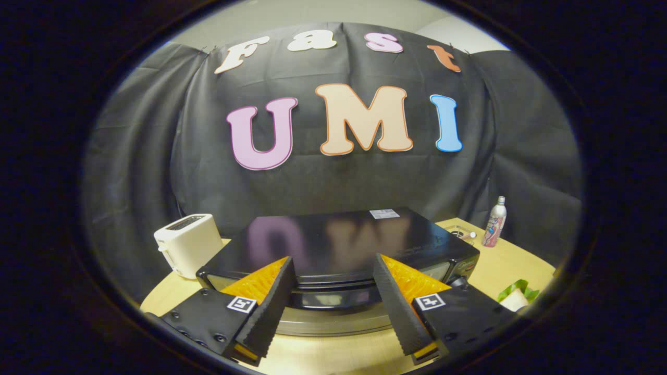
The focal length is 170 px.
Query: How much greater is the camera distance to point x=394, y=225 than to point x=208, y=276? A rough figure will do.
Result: 125 mm
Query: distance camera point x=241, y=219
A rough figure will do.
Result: 613 mm
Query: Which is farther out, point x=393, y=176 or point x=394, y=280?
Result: point x=393, y=176
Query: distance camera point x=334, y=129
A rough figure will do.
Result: 549 mm
